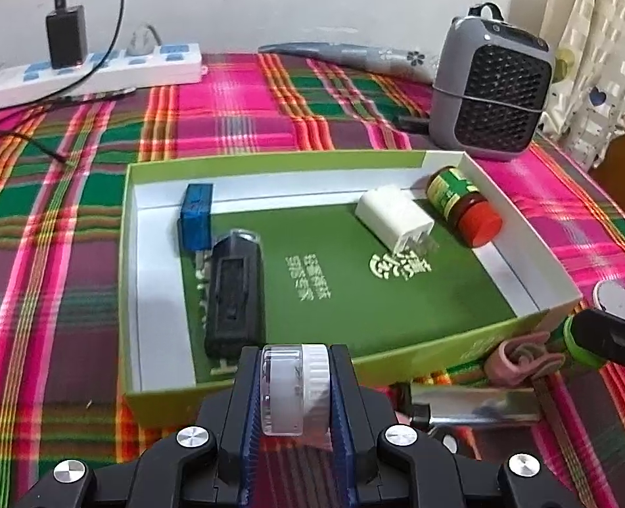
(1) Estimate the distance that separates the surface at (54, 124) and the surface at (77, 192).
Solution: about 13.1 cm
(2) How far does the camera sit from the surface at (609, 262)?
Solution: about 28.6 cm
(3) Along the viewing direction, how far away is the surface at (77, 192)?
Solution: about 23.9 cm
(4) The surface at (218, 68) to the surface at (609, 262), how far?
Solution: about 46.0 cm
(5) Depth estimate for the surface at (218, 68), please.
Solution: about 43.6 cm
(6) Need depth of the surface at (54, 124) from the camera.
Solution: about 30.8 cm
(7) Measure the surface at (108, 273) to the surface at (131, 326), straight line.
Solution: about 5.1 cm
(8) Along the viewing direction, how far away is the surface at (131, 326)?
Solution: about 16.9 cm
